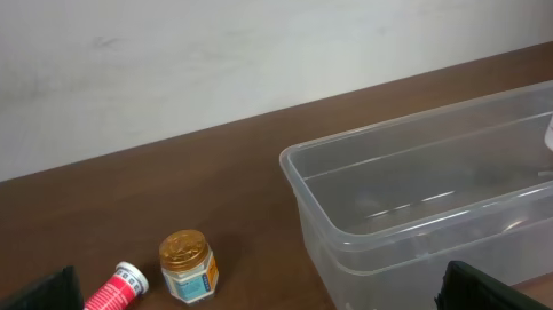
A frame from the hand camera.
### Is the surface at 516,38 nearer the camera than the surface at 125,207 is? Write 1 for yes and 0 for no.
0

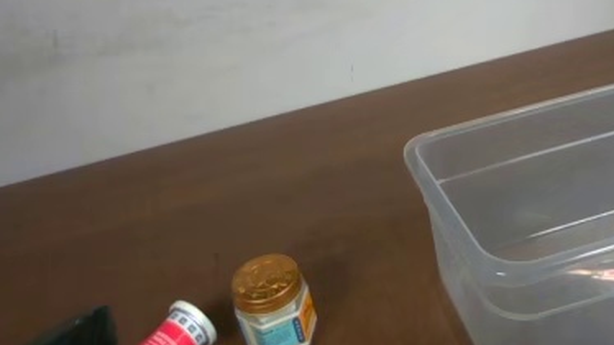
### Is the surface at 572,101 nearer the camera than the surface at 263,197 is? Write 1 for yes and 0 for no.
1

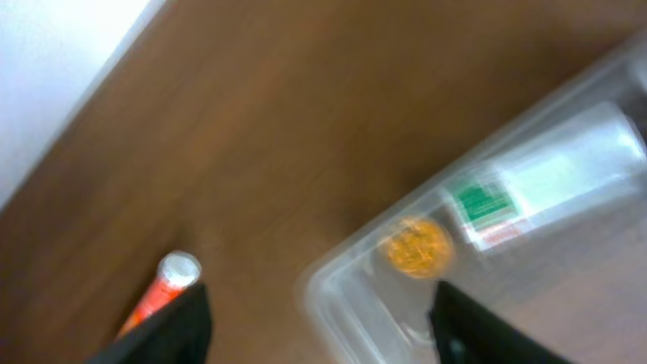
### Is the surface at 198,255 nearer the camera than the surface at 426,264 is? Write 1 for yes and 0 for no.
0

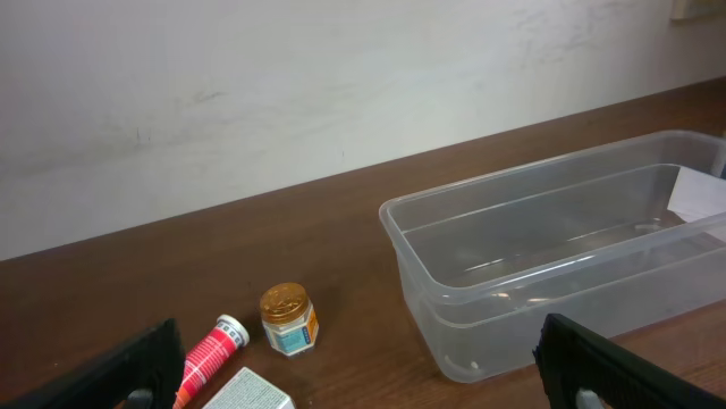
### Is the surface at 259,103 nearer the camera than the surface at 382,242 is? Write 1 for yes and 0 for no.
0

